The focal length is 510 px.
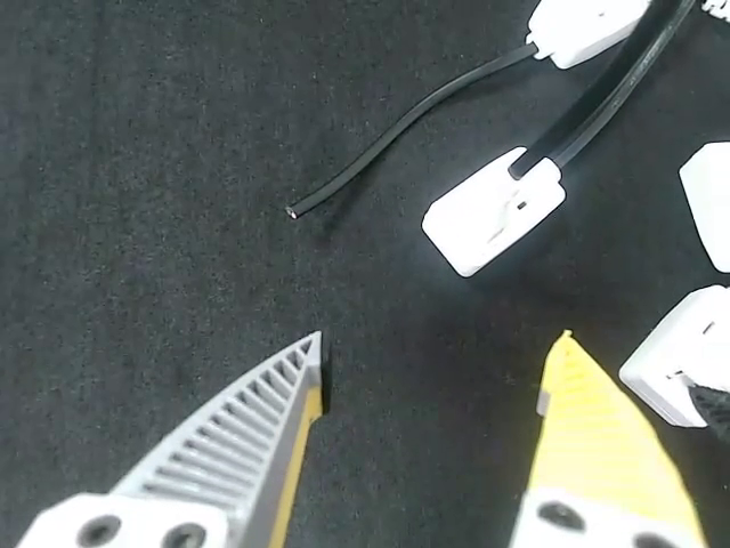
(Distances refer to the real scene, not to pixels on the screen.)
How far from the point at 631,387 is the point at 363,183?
0.124 m

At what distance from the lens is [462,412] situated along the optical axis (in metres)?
0.185

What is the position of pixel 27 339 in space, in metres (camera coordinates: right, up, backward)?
(-0.121, -0.023, -0.186)

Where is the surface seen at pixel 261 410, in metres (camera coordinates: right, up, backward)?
(-0.020, -0.026, -0.101)

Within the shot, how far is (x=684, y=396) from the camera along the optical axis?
0.178 metres

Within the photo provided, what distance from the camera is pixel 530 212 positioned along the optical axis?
0.598 ft

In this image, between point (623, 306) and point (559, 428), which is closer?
point (559, 428)

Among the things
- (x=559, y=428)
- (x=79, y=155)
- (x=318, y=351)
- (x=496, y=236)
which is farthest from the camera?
(x=79, y=155)

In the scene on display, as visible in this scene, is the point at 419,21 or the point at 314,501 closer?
the point at 314,501

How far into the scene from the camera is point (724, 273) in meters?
0.197

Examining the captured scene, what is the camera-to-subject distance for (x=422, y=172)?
7.91 inches

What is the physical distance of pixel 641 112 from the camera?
0.684 ft

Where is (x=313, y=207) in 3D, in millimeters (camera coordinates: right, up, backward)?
(-18, 25, -187)

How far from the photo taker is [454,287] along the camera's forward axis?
0.193 metres

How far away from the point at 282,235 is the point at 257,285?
0.070 feet

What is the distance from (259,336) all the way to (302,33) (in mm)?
123

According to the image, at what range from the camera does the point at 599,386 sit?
109 mm

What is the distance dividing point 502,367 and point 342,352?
5.9 centimetres

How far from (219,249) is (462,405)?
106mm

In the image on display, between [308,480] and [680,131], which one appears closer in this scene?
[308,480]

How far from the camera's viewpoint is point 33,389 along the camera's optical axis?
18.3 centimetres

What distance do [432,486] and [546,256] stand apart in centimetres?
9.4

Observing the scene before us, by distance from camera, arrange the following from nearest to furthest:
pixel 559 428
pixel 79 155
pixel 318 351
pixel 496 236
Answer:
1. pixel 559 428
2. pixel 318 351
3. pixel 496 236
4. pixel 79 155
